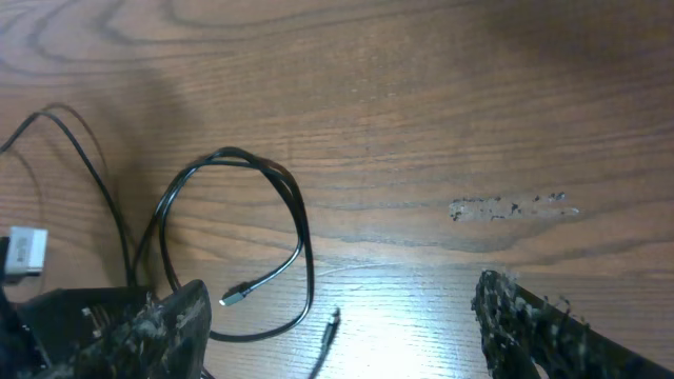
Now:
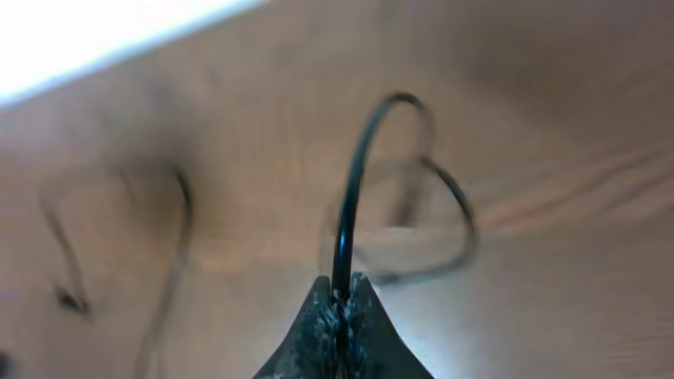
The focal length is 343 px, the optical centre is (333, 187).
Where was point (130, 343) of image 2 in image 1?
hidden
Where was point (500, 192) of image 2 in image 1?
[563, 213]
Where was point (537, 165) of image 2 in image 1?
[627, 182]
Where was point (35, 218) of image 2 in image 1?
out of view
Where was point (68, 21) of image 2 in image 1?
out of view
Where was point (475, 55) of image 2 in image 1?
out of view
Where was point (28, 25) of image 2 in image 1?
out of view
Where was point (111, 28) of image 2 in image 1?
out of view
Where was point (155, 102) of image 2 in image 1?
[96, 26]
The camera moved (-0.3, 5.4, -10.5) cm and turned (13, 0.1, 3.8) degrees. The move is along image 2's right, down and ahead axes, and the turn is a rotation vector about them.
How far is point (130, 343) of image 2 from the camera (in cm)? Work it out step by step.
In image 1: hidden, so can't triangulate
Depth ≈ 44.8 cm
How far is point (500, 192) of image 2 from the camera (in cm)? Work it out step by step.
In image 1: (563, 213)
Lens distortion: small
With the camera's turn undone = (563, 213) rotated by (-13, -0.1, -3.8) degrees = (575, 278)
Disparity in y = 278 - 192 = 86 px
Pixels from centre = 278 - 187 = 91 px
Depth = (focal length · move down - pixels from centre · move ahead) / disparity = (343 · 5.4 - 91 · (-10.5)) / 86 = (1852.2 - (-955.5)) / 86 = 2807.7 / 86 = 32.6 cm
